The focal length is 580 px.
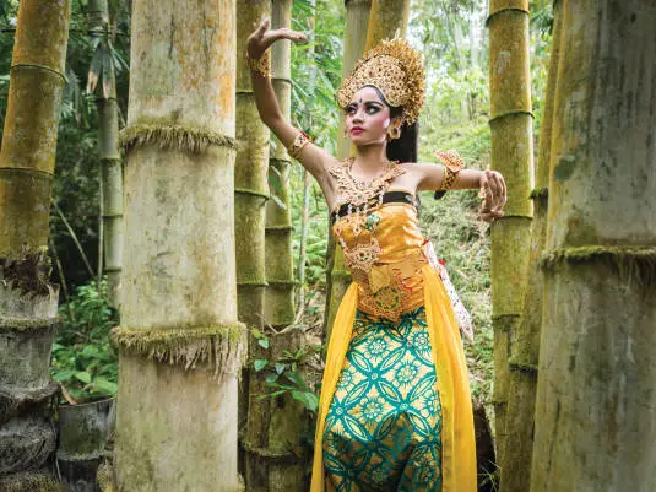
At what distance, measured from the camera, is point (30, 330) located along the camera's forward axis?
9.18ft

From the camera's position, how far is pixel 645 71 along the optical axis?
44.1 inches

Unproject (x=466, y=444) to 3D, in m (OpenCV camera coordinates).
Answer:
(0.49, 0.70, 2.04)

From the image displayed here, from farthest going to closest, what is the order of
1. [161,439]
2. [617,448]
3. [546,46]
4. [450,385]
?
[546,46] → [450,385] → [161,439] → [617,448]

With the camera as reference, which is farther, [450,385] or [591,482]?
[450,385]

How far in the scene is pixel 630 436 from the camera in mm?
1110

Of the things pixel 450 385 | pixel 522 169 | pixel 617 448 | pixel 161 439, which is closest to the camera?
pixel 617 448

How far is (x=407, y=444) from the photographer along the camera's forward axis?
6.41 ft

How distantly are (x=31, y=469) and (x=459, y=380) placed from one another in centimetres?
218

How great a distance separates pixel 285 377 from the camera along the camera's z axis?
2524 millimetres

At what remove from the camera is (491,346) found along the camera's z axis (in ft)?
17.8

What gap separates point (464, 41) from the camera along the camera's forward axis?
9.97 meters

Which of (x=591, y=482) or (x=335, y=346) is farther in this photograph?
(x=335, y=346)

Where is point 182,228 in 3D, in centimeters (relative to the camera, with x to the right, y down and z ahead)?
(-34, -4, 135)

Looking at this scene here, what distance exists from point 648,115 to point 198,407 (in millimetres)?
1141

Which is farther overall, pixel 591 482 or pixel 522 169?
pixel 522 169

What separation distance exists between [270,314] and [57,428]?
5.01 ft

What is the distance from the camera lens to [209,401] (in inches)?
54.4

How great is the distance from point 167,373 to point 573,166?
1.00m

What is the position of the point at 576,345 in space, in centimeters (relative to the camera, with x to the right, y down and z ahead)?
(50, 20, 116)

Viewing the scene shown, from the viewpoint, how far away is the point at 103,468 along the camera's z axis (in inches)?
61.5

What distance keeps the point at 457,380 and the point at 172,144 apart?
1.34 metres

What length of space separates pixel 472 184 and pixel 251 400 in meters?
1.31
